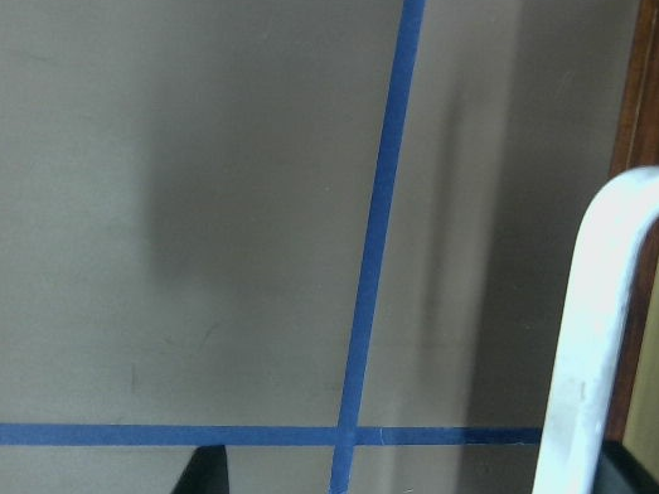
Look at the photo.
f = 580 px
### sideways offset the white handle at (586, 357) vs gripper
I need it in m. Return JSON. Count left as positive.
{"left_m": -0.041}

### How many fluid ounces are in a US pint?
There are 16 US fluid ounces in a US pint.

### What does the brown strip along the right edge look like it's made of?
Wood, by the look of it

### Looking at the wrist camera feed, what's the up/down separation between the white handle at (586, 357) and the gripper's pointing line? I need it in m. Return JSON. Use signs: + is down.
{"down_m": -0.034}

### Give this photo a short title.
White bar beside crossing blue lines

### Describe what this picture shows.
A close view of a dull grey surface crossed by two blue lines, with a curved white bar and a brown edge on the right and dark gripper tips at the bottom.

